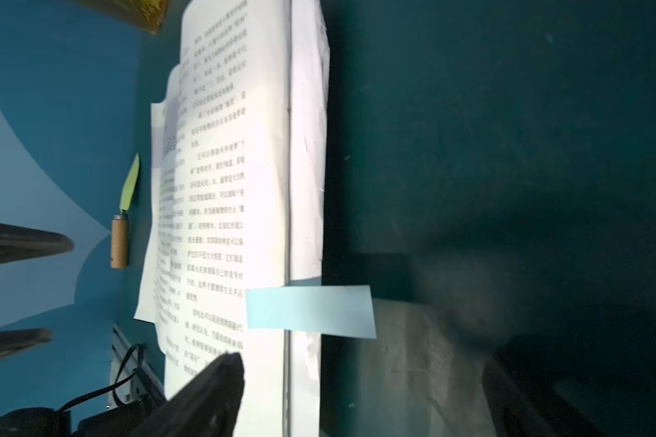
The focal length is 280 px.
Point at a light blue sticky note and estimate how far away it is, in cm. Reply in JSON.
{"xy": [321, 309], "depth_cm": 11.6}
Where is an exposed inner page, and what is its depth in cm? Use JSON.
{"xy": [223, 216], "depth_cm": 16.9}
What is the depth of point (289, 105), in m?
0.146
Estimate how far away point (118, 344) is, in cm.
50.7
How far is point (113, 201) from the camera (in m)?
0.553
